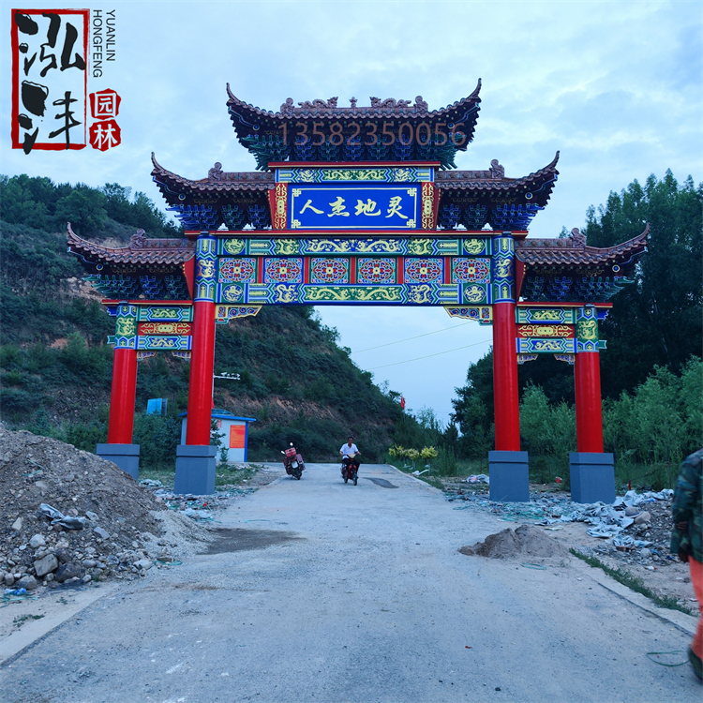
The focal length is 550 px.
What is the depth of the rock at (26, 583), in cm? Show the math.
Edge pixels: (15, 583), (38, 583)
Actual size ~ 18.3 cm
Size in pixels = 38 - 15 = 23 px
Depth = focal length * actual size / size in pixels = 550 * 18.3 / 23 = 437.6 cm
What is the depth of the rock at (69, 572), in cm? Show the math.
Edge pixels: (55, 577), (79, 569)
Actual size ~ 20.3 cm
Size in pixels = sqrt((79 - 55)**2 + (577 - 569)**2) = 25 px
Depth = focal length * actual size / size in pixels = 550 * 20.3 / 25 = 446.6 cm
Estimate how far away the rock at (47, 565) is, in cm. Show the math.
Edge pixels: (34, 570), (57, 559)
Actual size ~ 20.3 cm
Size in pixels = sqrt((57 - 34)**2 + (570 - 559)**2) = 25 px
Depth = focal length * actual size / size in pixels = 550 * 20.3 / 25 = 446.6 cm
